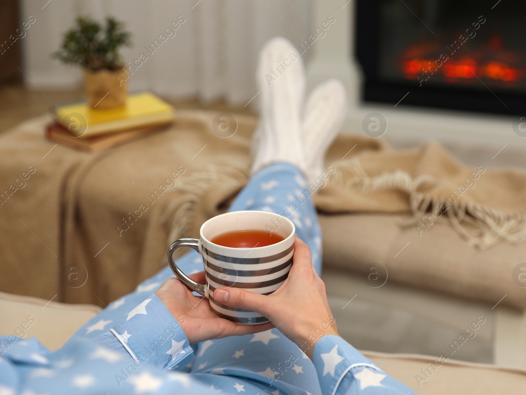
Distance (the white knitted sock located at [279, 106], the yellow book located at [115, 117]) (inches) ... 11.7
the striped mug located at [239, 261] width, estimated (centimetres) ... 12.6
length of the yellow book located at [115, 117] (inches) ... 8.2
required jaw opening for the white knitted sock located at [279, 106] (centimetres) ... 7.3
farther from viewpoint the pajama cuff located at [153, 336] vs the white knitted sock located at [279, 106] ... white knitted sock
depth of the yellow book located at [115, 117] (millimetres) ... 1509
